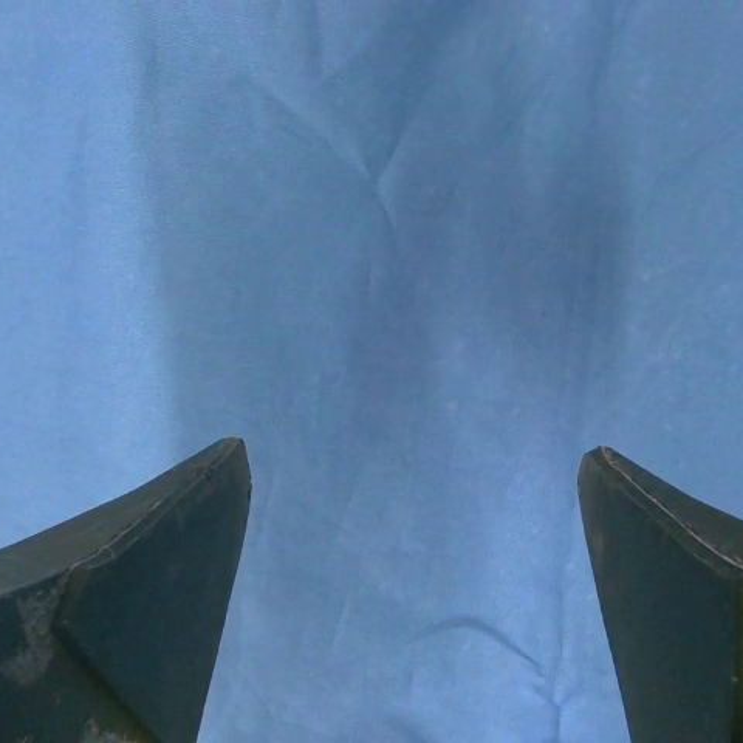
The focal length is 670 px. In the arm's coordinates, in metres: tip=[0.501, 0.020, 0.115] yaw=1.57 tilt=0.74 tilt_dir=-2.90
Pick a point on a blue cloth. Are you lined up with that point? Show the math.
Blue cloth: at (435, 240)
Where the gripper would land, going straight down: (472, 387)
Offset right in the picture: about -0.013 m
Offset up in the picture: about 0.052 m
Picture right, in the arm's axes = (cos(yaw), sin(yaw)) = (cos(1.57), sin(1.57)) = (0.001, 1.000)
Picture up, in the arm's axes = (-sin(yaw), cos(yaw)) = (-1.000, 0.001)
Move = offset right * picture right + offset up * picture up = -0.013 * (0.001, 1.000) + 0.052 * (-1.000, 0.001) = (-0.052, -0.013) m
Goal = tip + move = (0.501, 0.020) + (-0.052, -0.013) = (0.449, 0.007) m
Length of the move = sqrt((-0.052)^2 + (-0.013)^2) = 0.054 m
Lined up (within 0.02 m)? 0.054 >= 0.02, so no
